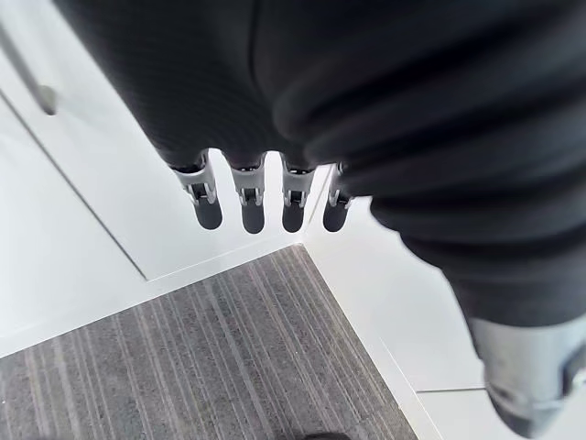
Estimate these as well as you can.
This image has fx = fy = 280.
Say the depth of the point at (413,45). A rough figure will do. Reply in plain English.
The point at (413,45) sits about 2 inches away.
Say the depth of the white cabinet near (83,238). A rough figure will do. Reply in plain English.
The white cabinet near (83,238) sits about 15 inches away.
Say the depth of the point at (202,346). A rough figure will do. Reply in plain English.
The point at (202,346) sits about 23 inches away.
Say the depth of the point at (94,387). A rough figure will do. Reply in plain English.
The point at (94,387) sits about 21 inches away.
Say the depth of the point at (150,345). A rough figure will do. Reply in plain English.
The point at (150,345) sits about 23 inches away.
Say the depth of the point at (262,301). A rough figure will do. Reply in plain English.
The point at (262,301) sits about 26 inches away.
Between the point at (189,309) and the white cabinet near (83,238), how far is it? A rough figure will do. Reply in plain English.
roughly 12 inches
